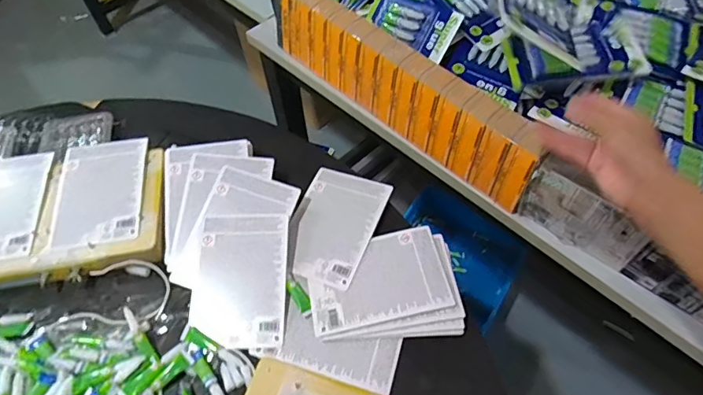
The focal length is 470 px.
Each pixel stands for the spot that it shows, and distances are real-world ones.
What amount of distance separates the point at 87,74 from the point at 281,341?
1.880 metres

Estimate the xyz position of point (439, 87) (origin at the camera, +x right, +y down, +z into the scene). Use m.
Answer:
(0.120, -0.150, 0.639)

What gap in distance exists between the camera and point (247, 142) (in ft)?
2.229

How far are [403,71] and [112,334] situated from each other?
50.2 centimetres

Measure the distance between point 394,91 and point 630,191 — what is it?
361 millimetres

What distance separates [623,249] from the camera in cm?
56.5

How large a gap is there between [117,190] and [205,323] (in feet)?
0.741

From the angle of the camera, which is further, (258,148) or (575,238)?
(258,148)

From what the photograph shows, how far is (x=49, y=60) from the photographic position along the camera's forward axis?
211.2 centimetres

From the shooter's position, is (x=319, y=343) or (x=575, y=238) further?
(x=575, y=238)

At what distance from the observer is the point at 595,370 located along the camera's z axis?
1.220m

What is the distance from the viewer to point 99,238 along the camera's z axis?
601 millimetres

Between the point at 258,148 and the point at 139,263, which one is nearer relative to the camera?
the point at 139,263

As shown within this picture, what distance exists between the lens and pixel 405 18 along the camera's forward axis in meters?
0.731

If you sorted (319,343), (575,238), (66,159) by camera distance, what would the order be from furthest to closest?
(66,159), (575,238), (319,343)

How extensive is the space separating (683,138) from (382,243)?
1.304ft

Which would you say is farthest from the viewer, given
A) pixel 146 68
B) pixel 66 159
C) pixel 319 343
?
pixel 146 68

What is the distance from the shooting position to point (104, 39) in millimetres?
2144

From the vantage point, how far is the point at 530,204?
625 millimetres

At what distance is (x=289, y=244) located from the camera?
0.611 metres

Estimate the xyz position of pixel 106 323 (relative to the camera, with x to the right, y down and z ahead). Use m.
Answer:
(-0.298, 0.154, 0.577)

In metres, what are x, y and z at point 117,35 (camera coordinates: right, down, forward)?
(-1.087, -0.757, 2.178)

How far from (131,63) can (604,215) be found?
80.12 inches
